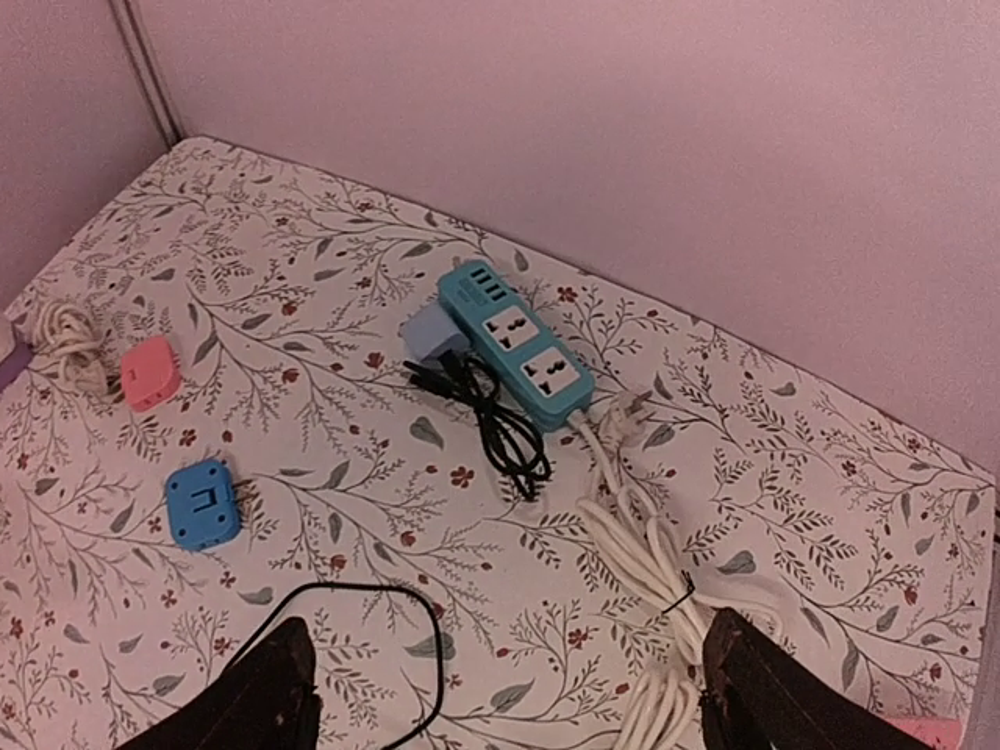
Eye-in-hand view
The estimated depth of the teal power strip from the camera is 400mm.
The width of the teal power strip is 55mm.
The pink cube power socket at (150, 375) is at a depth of 405mm.
